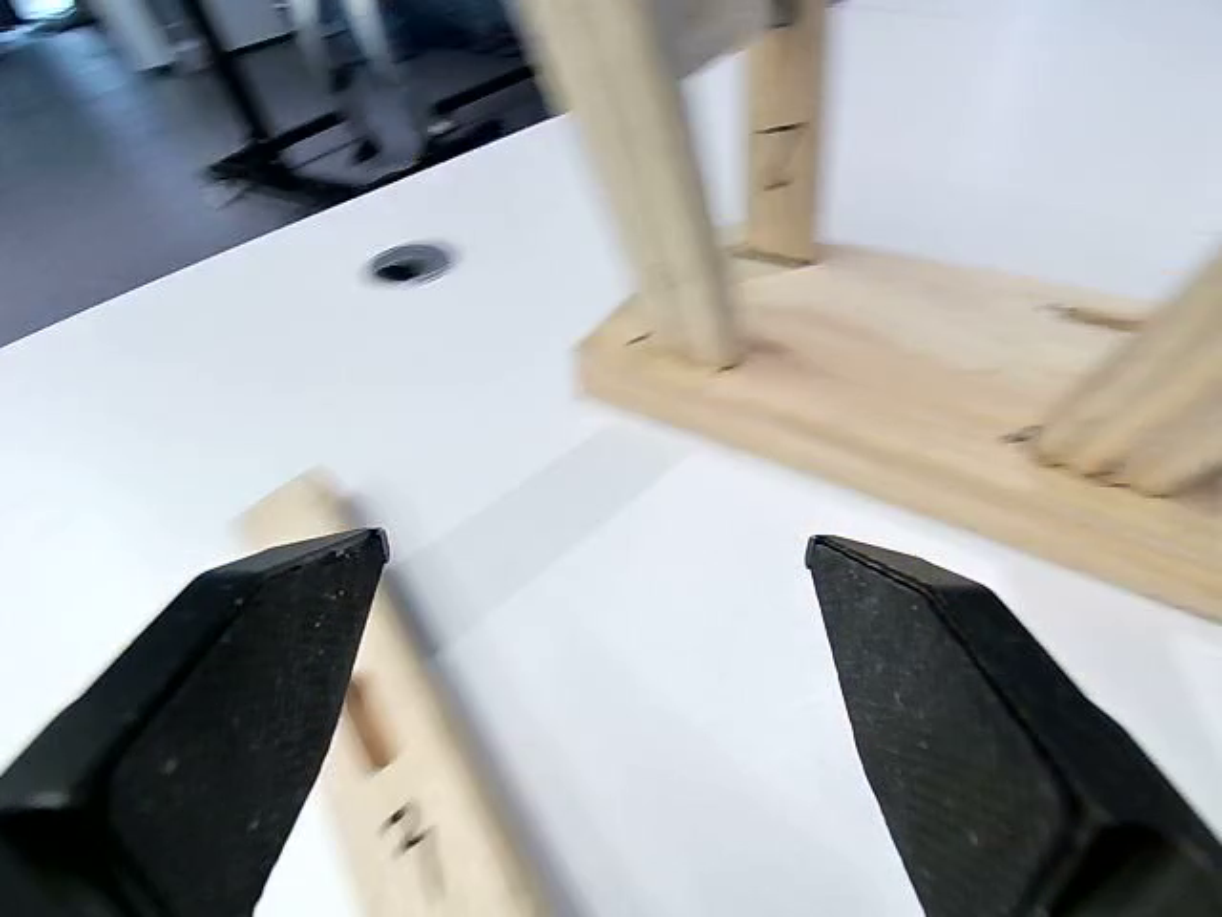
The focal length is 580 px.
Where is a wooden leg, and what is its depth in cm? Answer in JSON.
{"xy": [787, 56], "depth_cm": 21.4}
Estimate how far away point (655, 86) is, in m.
0.146
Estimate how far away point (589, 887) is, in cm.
14.9
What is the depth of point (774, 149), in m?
0.239
